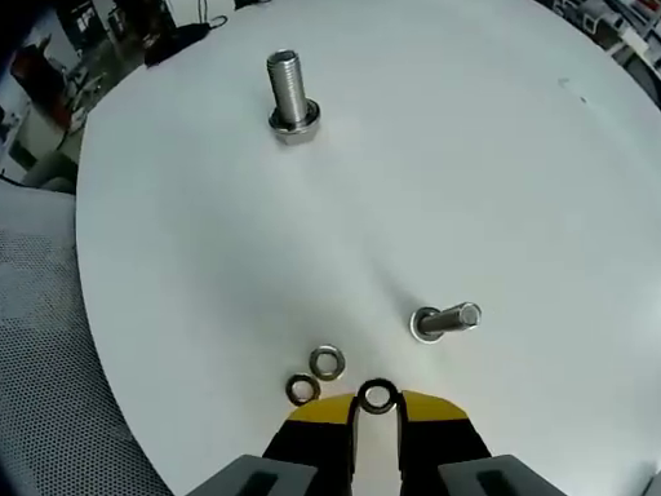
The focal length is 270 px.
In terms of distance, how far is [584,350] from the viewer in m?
0.117

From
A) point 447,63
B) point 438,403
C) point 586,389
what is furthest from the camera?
point 447,63

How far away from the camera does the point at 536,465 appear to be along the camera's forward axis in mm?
95

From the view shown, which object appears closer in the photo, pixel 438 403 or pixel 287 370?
pixel 438 403

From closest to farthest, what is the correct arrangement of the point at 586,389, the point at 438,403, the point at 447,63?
the point at 438,403 < the point at 586,389 < the point at 447,63

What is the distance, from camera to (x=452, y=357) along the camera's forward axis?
0.420ft

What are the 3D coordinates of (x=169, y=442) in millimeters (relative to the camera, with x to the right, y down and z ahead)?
(-111, 120, 121)

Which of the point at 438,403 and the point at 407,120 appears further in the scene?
the point at 407,120

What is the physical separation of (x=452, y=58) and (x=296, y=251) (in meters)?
0.254

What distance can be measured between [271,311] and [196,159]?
13.2cm

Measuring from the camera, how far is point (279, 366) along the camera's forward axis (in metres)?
0.134

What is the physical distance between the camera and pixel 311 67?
0.214 meters

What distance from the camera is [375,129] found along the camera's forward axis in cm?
18.0

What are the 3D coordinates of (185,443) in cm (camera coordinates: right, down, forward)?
(-9.7, 11.7, 12.1)

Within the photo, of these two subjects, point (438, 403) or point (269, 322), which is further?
point (269, 322)

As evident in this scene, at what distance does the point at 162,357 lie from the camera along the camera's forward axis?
0.140 metres

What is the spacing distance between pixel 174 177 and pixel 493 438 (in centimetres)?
28.0

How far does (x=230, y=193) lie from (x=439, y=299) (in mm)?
145

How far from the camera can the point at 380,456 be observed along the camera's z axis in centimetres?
11.4

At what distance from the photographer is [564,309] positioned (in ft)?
0.422

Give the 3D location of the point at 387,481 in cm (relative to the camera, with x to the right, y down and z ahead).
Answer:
(2.8, 12.8, 10.8)

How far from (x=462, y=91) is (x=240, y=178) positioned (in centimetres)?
19.9

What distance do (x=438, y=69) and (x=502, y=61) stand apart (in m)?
0.110
